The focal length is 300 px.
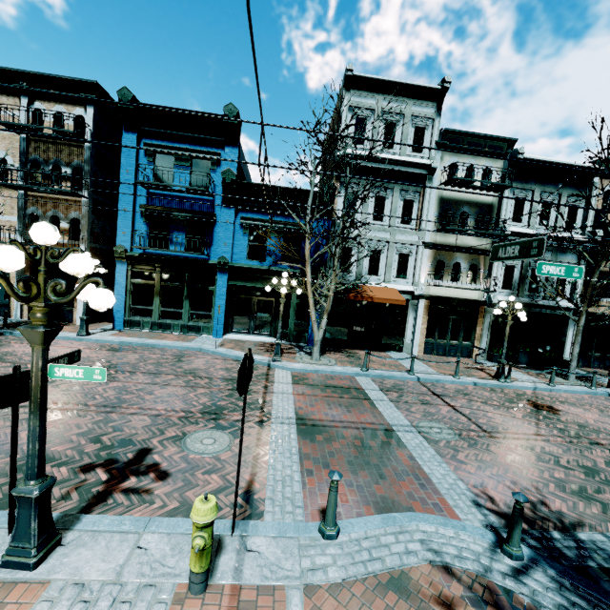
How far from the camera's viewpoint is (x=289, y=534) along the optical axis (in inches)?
160

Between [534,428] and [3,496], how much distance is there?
11870mm

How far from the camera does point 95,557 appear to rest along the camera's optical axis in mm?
3492

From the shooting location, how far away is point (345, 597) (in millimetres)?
3359

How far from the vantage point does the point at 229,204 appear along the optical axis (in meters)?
15.5

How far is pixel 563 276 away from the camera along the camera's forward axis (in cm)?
1044

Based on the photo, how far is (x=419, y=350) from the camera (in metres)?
17.1

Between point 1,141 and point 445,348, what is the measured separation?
25191 mm

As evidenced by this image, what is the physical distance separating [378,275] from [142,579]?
1542 cm

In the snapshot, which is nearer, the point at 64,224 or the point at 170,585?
the point at 170,585

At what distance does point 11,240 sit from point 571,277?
46.3 feet

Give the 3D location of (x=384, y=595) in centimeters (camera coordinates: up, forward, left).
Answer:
(-329, 345, -90)

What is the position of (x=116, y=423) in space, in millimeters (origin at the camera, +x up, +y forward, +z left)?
(-2611, 6711, 4142)

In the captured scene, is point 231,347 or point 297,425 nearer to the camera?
point 297,425

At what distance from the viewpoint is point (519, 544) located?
13.8 ft

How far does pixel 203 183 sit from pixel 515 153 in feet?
53.8

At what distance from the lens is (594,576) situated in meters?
4.08

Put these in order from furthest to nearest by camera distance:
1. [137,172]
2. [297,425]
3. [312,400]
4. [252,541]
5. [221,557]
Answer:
[137,172], [312,400], [297,425], [252,541], [221,557]

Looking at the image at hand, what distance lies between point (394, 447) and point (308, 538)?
347cm

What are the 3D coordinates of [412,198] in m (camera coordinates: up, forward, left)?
(5.90, 16.92, -5.95)

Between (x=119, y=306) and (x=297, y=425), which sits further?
(x=119, y=306)

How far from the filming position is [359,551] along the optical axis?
395cm

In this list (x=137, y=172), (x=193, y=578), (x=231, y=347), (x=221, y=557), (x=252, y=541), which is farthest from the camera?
(x=137, y=172)
